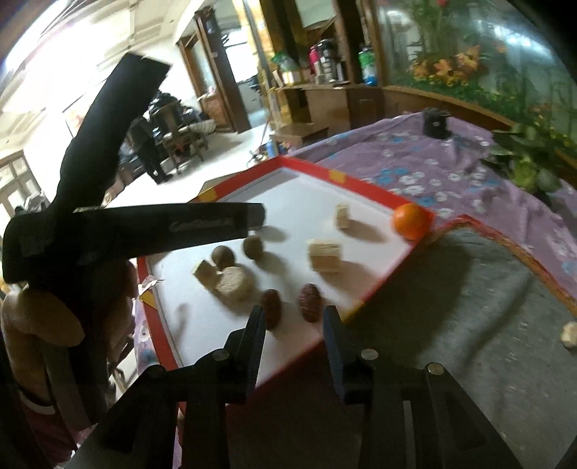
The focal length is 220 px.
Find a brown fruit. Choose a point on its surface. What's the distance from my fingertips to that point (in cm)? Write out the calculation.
Where the fingertips would meet: at (292, 318), depth ~ 12.9 cm
Brown fruit: at (271, 302), depth ~ 16.5 cm
Ahead = object depth - fingertip depth = 16.5 - 12.9 = 3.6 cm
Right of the fingertips ~ -1.6 cm
Down from the fingertips ~ -0.2 cm
Total distance = sqrt(ahead**2 + right**2 + down**2) = sqrt(3.6**2 + (-1.6)**2 + (-0.2)**2) = 3.9 cm
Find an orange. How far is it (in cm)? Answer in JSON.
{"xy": [411, 222], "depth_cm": 17.7}
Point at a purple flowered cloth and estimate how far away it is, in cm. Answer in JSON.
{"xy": [439, 175], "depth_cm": 26.9}
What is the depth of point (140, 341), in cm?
17.8
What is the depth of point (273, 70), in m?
1.44
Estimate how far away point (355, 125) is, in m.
1.28
